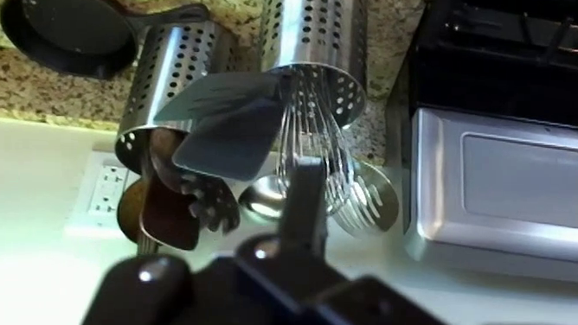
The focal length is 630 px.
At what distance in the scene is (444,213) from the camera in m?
0.689

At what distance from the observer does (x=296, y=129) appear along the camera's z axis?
0.677 m

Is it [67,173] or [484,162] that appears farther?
[67,173]

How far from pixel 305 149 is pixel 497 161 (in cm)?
23.1

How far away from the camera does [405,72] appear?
0.832m

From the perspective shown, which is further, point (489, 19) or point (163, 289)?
point (489, 19)

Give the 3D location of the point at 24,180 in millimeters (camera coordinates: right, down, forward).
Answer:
(-311, 20, 817)

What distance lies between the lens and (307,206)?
0.135 meters

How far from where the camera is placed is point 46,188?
0.813m

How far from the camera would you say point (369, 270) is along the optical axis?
792 mm

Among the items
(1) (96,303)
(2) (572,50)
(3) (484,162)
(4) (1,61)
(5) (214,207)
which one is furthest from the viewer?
(4) (1,61)

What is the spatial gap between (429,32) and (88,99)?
451 millimetres

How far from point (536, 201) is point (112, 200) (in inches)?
19.90

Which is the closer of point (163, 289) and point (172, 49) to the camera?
point (163, 289)

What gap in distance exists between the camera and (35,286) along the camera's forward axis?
0.752 meters

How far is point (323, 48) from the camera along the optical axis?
0.640m

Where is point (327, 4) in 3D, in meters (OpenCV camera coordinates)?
(0.042, -0.169, 0.673)

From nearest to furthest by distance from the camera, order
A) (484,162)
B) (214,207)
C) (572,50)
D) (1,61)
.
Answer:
(214,207), (484,162), (572,50), (1,61)

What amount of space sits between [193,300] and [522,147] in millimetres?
692

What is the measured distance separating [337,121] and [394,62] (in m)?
0.220

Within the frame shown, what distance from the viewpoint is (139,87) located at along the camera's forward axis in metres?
0.785

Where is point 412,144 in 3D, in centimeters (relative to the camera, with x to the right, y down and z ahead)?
(14.7, -2.1, 74.3)

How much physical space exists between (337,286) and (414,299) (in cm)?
71.0
